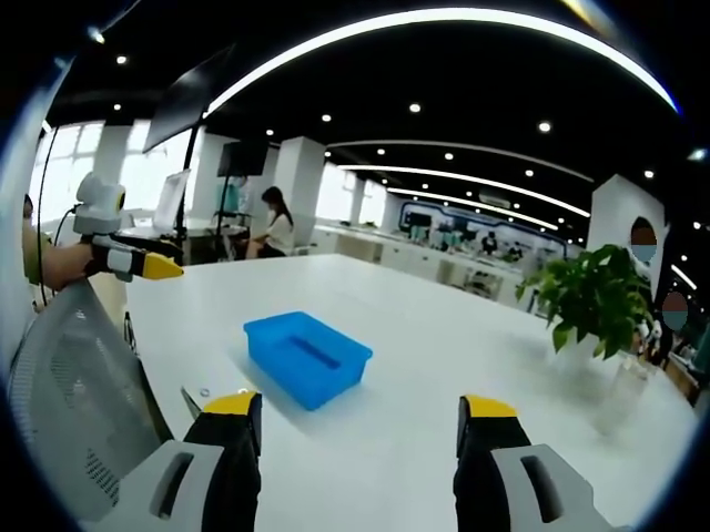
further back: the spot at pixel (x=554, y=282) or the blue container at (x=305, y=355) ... The spot at pixel (x=554, y=282).
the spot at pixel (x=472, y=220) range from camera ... 4.76 metres.
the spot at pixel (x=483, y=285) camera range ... 3.98 metres.
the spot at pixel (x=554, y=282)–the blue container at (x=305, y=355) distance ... 0.59 metres.
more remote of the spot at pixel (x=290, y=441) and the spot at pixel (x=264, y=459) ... The spot at pixel (x=290, y=441).
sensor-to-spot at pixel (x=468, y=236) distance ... 4.85 metres.
